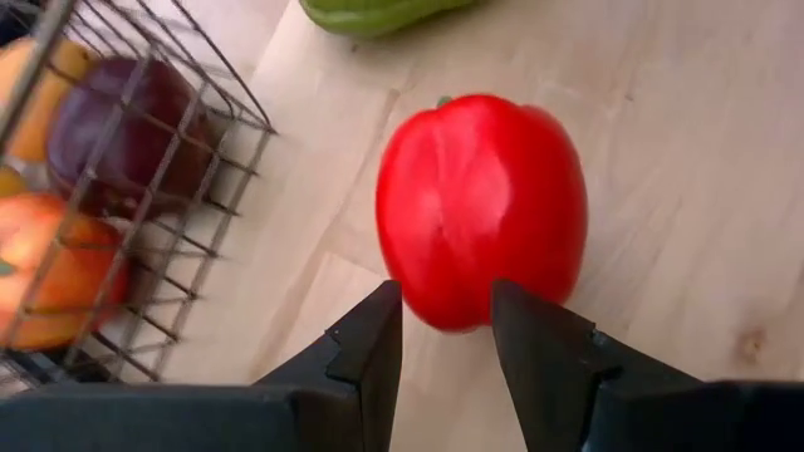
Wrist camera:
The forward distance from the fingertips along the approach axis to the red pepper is 2 cm.
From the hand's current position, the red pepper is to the right.
